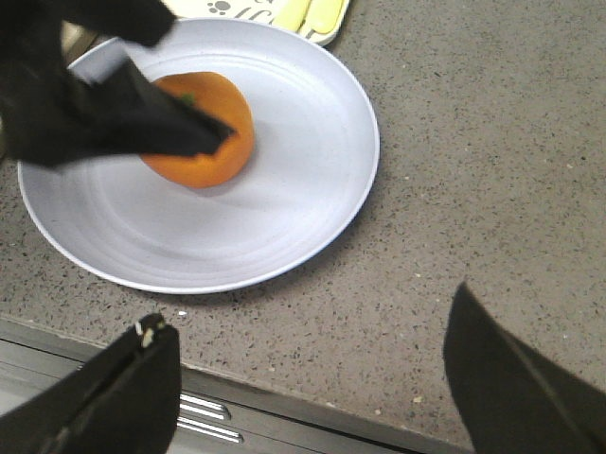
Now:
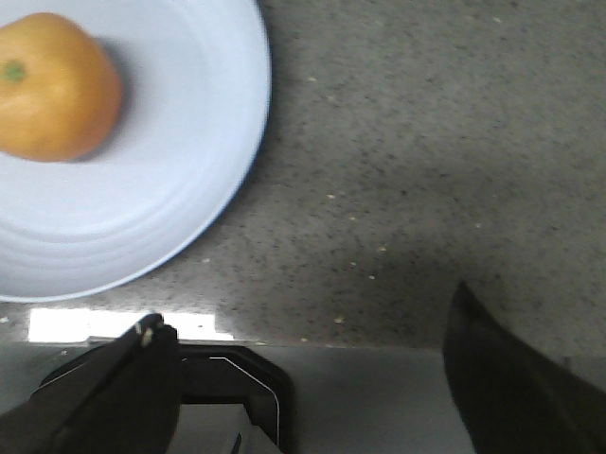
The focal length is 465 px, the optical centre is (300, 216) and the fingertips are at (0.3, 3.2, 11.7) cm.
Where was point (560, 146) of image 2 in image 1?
out of view
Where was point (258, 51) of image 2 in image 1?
[370, 140]
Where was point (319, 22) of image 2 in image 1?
[417, 140]
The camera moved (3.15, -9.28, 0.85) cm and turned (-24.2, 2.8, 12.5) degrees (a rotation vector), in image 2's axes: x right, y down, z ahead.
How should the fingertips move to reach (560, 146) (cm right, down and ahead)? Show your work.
In image 1: out of view, so can't triangulate
Estimated depth ~ 28.6 cm
Right of the camera ~ 15.8 cm
Down from the camera ~ -4.3 cm
From the fingertips = (right, down, depth) - fingertips = (15.8, -4.3, 28.6) - (0.3, 3.2, 11.7) = (15.5, -7.5, 16.9) cm
Is that point where the fingertips would close? no
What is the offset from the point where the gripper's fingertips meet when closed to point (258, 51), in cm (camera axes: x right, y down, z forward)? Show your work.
In image 1: (370, 140)
Lens distortion: small
Corrected for the turn = (370, 140) rotated by (24.2, -2.8, -12.5) degrees = (312, -103)
Disparity in y = -103 - 51 = -154 px
Pixels from centre = -103 - 216 = -319 px
Depth = (focal length * move down - pixels from centre * move ahead) / disparity = (465 * (-9.28) - (-319) * 0.85) / (-154) = (-4315.2 - (-271.15)) / (-154) = -4044.05 / (-154) = 26.3 cm
Right of the camera = (x - centre x) * depth / focal length = (258 - 300) * 26.3 / 465 = -2.4 cm
Down from the camera = (y - centre y) * depth / focal length = (51 - 216) * 26.3 / 465 = -9.3 cm
From the fingertips = (right, down, depth) - fingertips = (-2.4, -9.3, 26.3) - (0.3, 3.2, 11.7) = (-2.7, -12.5, 14.6) cm
Is that point where the fingertips would close? no
